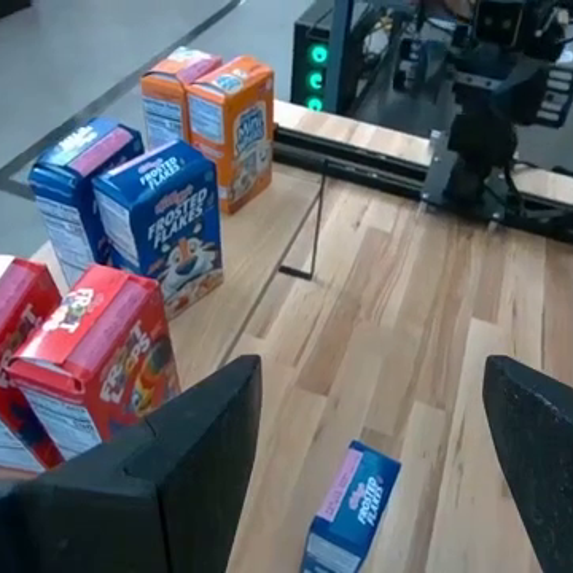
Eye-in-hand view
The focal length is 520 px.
Question: How far back from the lens is the blue cereal box seen at (346, 524) (millimetres)? Leave out the unit.
Answer: 344

Question: The orange box seen at (231, 93) length (millimetres)? Leave out the unit.
Answer: 134

Question: Work out how far the orange box seen at (231, 93) is from the blue cereal box seen at (346, 524). Answer in millimetres. Leave out the unit.
Answer: 343

